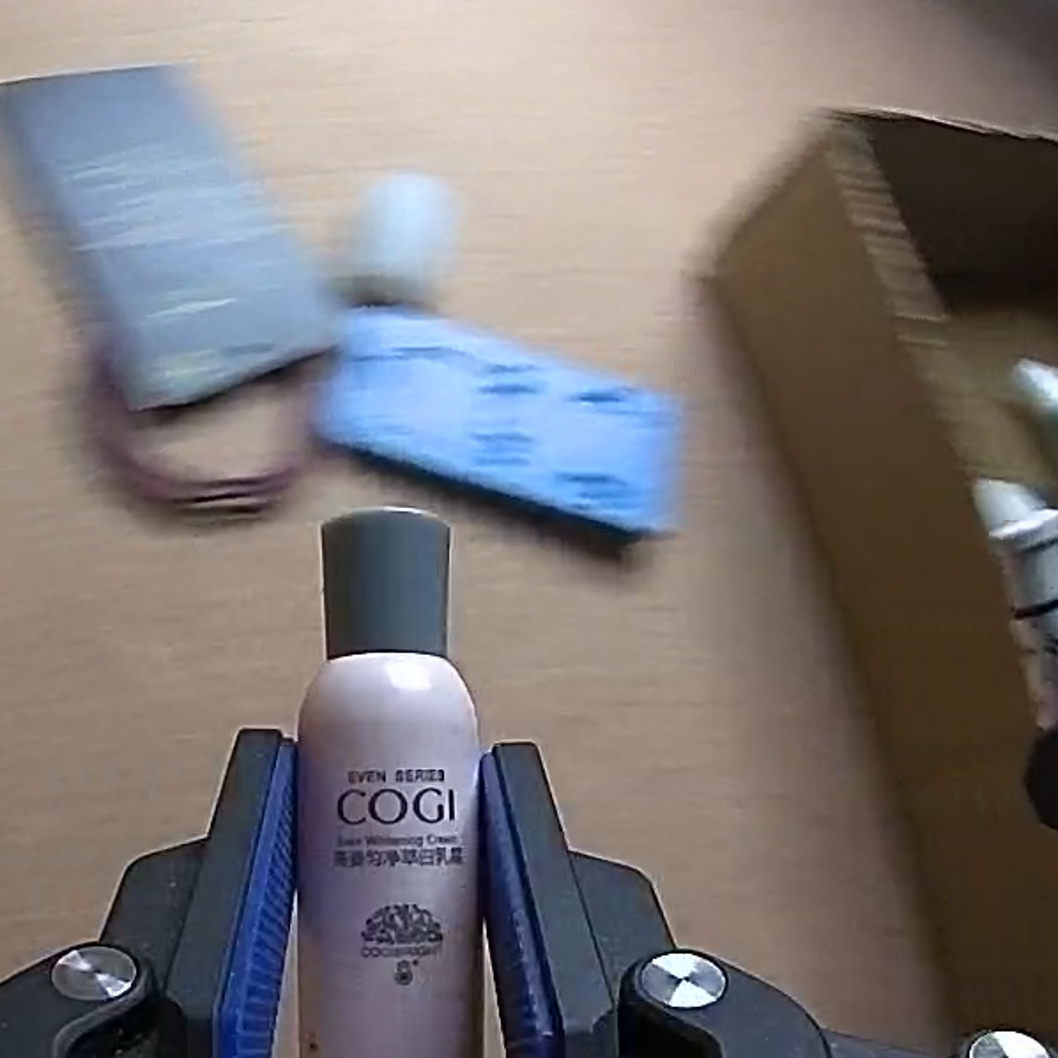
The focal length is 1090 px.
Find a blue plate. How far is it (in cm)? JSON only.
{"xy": [496, 452], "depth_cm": 23.5}
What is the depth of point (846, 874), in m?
0.224
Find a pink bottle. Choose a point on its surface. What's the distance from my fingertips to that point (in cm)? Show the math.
Where the fingertips would meet: pixel (383, 760), depth ~ 13.1 cm
Pink bottle: pixel (390, 867), depth ~ 10.8 cm
Forward = object depth - fingertip depth = 10.8 - 13.1 = -2.3 cm
Right of the fingertips ~ 0.1 cm
Down from the fingertips ~ 0.6 cm
Total distance = sqrt(forward**2 + right**2 + down**2) = sqrt((-2.3)**2 + 0.1**2 + 0.6**2) = 2.4 cm
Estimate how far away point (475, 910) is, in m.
0.111
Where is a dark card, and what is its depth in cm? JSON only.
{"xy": [151, 239], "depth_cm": 23.4}
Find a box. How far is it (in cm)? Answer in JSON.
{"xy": [841, 266], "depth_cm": 23.7}
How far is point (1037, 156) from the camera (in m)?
0.280
